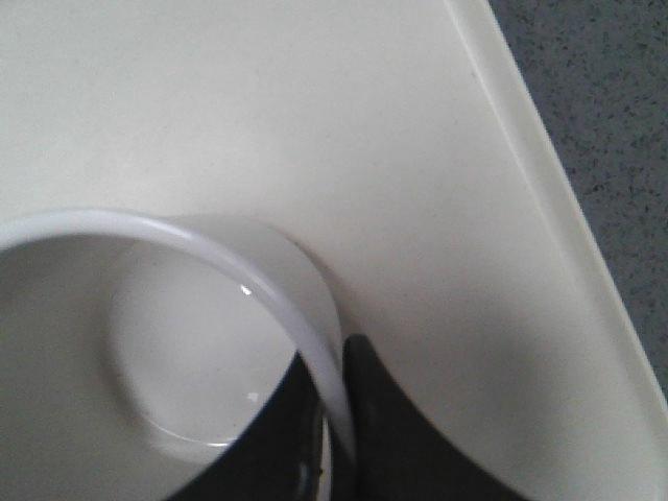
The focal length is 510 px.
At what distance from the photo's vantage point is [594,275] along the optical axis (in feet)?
0.651

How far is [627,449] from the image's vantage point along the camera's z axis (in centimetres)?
20.6

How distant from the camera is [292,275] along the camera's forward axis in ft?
0.586

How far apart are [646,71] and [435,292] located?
12.7 cm

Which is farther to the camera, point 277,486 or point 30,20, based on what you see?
point 30,20

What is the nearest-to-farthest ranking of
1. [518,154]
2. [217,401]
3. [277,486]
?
[277,486] → [217,401] → [518,154]

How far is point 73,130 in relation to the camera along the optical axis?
0.183m

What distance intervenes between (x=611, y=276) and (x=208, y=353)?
0.161 meters

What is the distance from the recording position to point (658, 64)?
0.214 metres

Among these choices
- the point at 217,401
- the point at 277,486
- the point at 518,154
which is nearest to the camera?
the point at 277,486

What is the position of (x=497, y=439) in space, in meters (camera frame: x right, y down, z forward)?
(0.064, 0.078, 0.200)

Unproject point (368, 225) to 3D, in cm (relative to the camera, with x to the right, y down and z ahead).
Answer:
(1.5, -0.5, 19.5)

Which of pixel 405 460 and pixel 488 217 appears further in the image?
pixel 488 217

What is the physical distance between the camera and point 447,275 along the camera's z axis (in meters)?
0.198

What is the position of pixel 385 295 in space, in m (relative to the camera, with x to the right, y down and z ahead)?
(0.021, 0.022, 0.196)

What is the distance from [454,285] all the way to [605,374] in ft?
0.232

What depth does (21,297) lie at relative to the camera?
125mm

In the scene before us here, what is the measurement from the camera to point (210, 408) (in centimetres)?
18.0

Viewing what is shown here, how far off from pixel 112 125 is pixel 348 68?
89 millimetres

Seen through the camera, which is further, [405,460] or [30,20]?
[30,20]

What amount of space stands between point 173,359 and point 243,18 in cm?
12.6

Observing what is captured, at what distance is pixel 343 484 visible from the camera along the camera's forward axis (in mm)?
91

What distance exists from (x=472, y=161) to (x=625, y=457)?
0.132 meters
